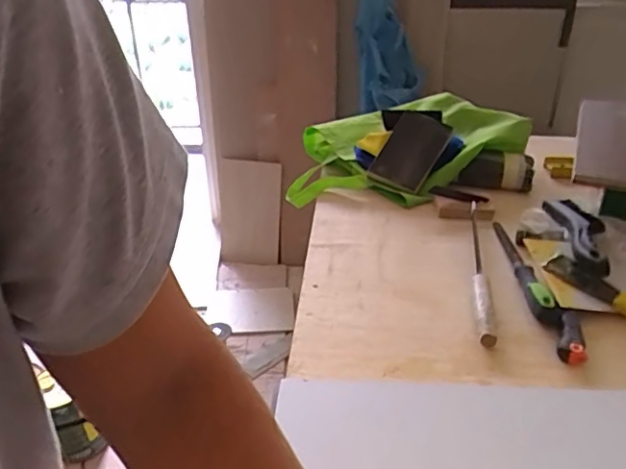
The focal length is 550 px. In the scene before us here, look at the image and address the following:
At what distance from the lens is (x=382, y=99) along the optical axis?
6.036 feet

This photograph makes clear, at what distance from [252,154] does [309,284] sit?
1409mm

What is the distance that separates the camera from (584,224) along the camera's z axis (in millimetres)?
751

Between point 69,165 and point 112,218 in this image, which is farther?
point 112,218

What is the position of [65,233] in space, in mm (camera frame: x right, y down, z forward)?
(-92, -1, 205)

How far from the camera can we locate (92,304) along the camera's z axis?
225mm

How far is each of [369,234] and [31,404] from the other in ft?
1.99

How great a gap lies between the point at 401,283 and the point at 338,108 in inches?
48.37

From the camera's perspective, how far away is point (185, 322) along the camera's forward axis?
284 mm

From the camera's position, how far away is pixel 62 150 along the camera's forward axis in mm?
196

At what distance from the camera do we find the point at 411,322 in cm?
66.7

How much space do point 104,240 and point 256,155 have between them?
185.3cm

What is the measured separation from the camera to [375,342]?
64.2cm

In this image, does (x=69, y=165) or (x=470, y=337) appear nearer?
(x=69, y=165)

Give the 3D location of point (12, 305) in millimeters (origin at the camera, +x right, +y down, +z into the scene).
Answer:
(-115, 27, 212)

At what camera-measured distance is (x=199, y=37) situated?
5.915 feet

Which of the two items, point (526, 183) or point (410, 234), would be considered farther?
point (526, 183)

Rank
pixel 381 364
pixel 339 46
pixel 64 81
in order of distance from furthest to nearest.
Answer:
pixel 339 46
pixel 381 364
pixel 64 81

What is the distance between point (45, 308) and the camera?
21.2cm

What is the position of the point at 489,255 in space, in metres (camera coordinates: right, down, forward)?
(0.251, 0.029, 0.782)

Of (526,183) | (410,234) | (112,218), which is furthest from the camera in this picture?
(526,183)

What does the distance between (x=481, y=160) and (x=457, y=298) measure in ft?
1.09

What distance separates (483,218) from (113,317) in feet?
2.31
